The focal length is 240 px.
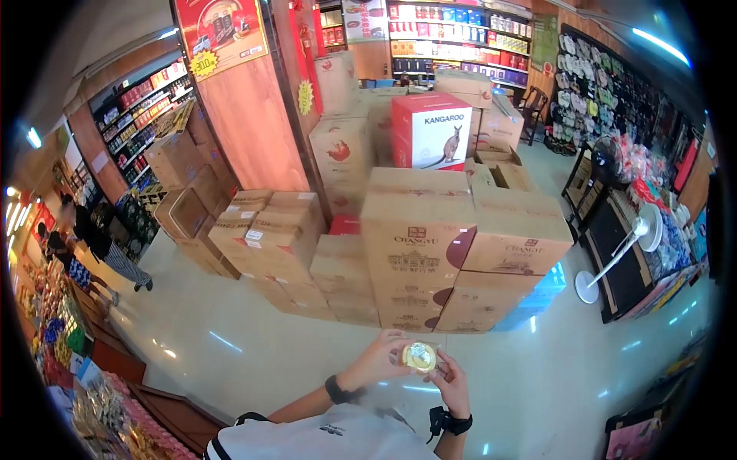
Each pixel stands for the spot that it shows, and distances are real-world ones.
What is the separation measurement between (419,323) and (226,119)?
1.52 meters

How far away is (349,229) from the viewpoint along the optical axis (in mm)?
1362

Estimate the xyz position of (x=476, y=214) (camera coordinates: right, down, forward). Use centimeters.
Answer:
(34.2, -3.2, 67.7)

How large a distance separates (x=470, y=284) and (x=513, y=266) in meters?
0.20

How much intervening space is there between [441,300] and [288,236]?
0.76m

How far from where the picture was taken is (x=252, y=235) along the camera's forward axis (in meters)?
0.94

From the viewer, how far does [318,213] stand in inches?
46.57

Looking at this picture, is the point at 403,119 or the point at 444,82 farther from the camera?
the point at 444,82

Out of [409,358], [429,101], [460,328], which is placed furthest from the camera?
[460,328]

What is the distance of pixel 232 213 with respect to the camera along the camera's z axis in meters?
1.05

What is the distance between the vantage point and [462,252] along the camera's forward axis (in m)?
0.74

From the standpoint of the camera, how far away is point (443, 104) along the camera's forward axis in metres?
0.77

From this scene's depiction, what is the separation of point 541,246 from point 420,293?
563 mm

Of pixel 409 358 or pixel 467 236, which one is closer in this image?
pixel 409 358

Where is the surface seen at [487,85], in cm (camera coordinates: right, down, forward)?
(62.9, -72.4, 94.5)

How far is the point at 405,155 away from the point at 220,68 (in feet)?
2.85

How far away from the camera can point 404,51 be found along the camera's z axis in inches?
129.22

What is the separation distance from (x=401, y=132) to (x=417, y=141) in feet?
0.25

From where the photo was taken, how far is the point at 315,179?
1.11 meters

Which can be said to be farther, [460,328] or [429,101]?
[460,328]

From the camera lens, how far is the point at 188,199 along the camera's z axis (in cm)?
143.0

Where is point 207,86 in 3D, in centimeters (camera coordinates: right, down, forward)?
(-70.3, -61.3, 72.5)

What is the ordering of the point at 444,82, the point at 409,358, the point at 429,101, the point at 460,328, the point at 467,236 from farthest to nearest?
the point at 460,328 > the point at 444,82 > the point at 429,101 > the point at 467,236 > the point at 409,358
